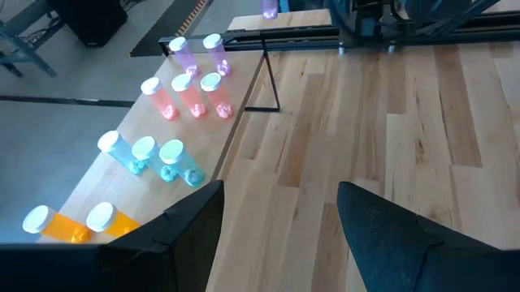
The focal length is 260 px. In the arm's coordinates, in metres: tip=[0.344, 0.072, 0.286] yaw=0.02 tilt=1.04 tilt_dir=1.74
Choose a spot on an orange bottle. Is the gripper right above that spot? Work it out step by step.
Orange bottle: at (47, 223)
Going straight down, the gripper lands: below the image
Offset right in the image ≈ -0.253 m
Offset up in the image ≈ 0.049 m
Image right, in the arm's axes = (cos(yaw), sin(yaw)) = (cos(0.02), sin(0.02)) = (1.000, 0.020)
Image up, in the arm's axes = (-sin(yaw), cos(yaw)) = (-0.020, 1.000)
Move = offset right × image right + offset up × image up = -0.253 × (1.000, 0.020) + 0.049 × (-0.020, 1.000) = (-0.254, 0.044) m
Target = tip + move = (0.344, 0.072) + (-0.254, 0.044) = (0.090, 0.116) m
Length of the move = √((-0.254)² + 0.044²) = 0.258 m
Lined up (within 0.02 m)? 0.258 ≥ 0.02, so no
